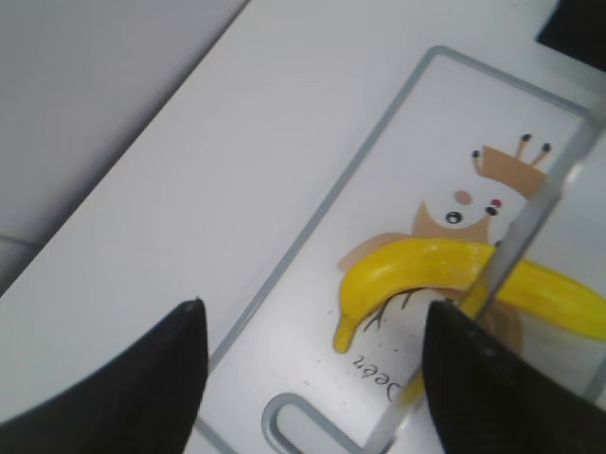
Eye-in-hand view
How far must the arm move sideways so the gripper is aligned with the banana?
right 2.4 in
how far in front of the tool tip is the banana, along the approach
approx. 7.0 in
